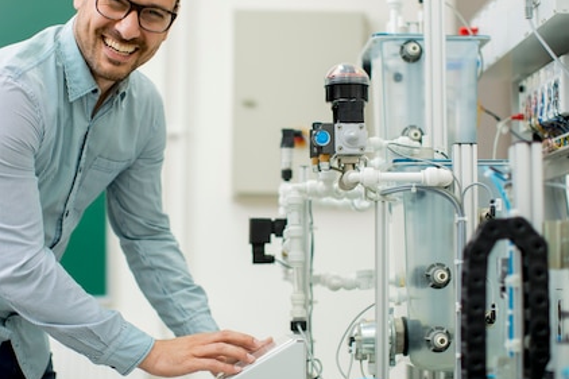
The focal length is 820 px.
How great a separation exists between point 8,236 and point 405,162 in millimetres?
870

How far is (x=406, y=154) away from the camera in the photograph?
6.43ft

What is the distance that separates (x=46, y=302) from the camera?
1.44m

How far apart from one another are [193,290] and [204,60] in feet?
5.68

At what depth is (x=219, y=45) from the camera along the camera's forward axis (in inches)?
136

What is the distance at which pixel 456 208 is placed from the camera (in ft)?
5.44

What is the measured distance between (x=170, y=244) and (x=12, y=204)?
22.9 inches

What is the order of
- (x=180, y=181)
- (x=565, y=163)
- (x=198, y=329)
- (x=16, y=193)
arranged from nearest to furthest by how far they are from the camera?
(x=16, y=193) < (x=198, y=329) < (x=565, y=163) < (x=180, y=181)

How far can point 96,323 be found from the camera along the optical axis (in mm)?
1460

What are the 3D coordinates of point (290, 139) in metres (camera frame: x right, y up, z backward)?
(0.02, 0.13, -2.17)

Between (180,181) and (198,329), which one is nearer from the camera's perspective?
(198,329)

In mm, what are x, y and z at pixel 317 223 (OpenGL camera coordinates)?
(138, -141, -3431)

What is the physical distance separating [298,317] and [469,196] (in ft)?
1.51

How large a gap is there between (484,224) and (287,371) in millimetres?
517

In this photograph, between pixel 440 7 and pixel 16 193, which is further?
pixel 440 7

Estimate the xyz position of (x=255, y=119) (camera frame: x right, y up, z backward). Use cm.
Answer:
(-12, 29, -338)

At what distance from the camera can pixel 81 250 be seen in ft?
10.8

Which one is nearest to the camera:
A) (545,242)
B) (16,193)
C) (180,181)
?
(545,242)

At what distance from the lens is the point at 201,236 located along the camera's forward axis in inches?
134

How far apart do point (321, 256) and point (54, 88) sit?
1986mm

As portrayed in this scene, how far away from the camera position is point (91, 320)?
146cm

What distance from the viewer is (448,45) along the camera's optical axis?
2192 mm
